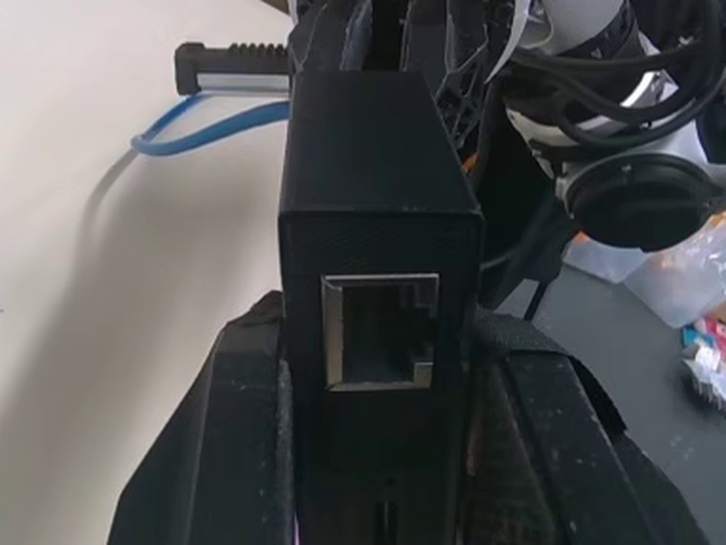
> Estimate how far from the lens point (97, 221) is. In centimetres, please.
31.0
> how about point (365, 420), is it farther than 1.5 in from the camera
Yes.
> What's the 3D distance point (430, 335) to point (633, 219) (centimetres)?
32.0
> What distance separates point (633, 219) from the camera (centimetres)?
37.2
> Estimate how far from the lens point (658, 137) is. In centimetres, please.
34.5
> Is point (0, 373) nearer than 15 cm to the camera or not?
No.
